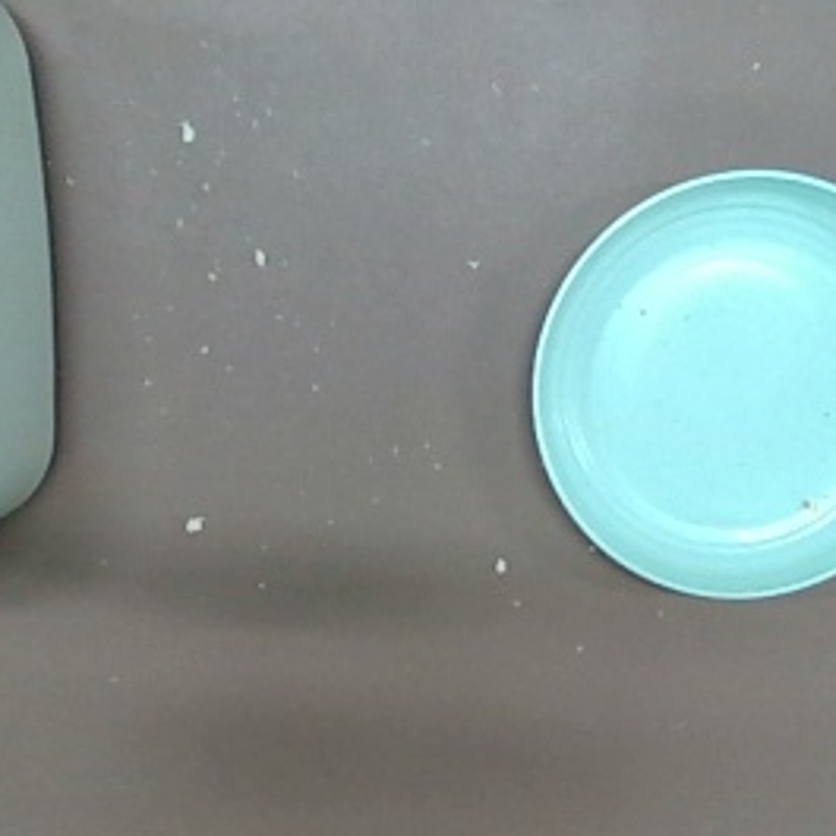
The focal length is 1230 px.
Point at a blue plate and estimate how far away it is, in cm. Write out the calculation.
Position in the image: (749, 370)
Opposite edges: (747, 171), (747, 597)
Apparent span = 597 - 171 = 426 px
Actual span ~ 19.9 cm
Depth = focal length * actual span / apparent span = 1230 * 19.9 / 426 = 57.5 cm
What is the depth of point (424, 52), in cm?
55.6
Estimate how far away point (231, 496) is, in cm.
59.4
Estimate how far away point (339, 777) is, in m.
0.622
